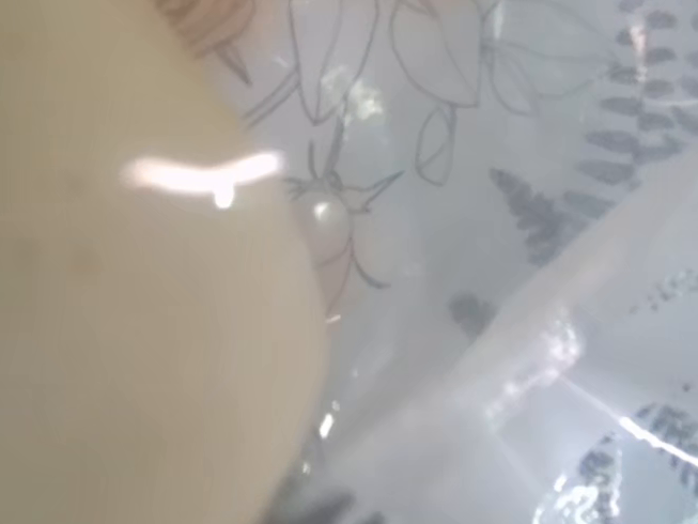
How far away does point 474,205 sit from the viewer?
0.345ft

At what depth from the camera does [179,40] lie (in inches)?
3.39

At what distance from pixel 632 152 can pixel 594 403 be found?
0.126 ft

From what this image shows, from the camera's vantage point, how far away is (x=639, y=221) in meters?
0.118

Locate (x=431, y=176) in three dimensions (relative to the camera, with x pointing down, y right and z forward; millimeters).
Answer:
(-12, 12, 102)

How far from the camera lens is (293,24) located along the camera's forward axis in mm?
91

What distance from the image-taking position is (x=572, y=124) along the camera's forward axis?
111 millimetres

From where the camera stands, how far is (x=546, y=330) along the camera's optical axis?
11.3 cm

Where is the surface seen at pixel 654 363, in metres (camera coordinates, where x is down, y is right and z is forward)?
(0.015, 0.051, 0.122)

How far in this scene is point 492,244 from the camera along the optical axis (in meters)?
0.107

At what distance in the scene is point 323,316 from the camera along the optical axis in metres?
0.097

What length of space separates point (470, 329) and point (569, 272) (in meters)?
0.019

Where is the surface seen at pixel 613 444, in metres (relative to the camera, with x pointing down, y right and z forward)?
(0.027, 0.043, 0.120)

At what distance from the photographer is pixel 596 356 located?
0.384 ft

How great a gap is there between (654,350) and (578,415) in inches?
0.71
